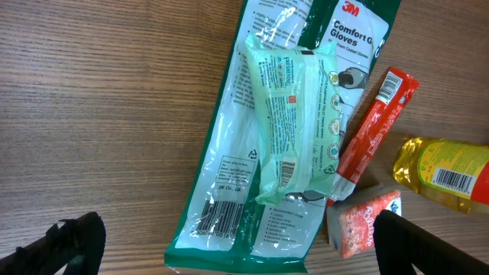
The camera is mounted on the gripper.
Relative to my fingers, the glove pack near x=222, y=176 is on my left.
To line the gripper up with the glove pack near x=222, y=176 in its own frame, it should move 0.018 metres left and 0.043 metres down.
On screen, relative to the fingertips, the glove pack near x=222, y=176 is higher.
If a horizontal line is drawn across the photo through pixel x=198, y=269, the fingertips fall above it.
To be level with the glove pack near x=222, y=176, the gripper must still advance 0.095 metres.
